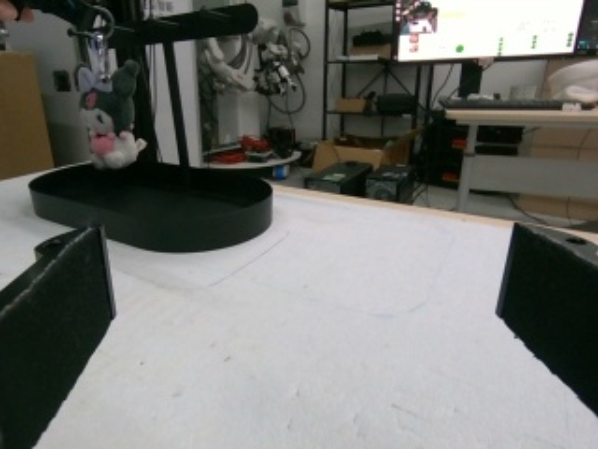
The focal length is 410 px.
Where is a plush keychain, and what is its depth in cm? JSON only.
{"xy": [105, 94], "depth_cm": 46.8}
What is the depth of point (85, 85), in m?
0.47
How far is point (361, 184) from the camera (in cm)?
176.4
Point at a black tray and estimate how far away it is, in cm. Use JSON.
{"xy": [167, 208], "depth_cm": 44.5}
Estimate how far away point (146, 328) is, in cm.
24.0
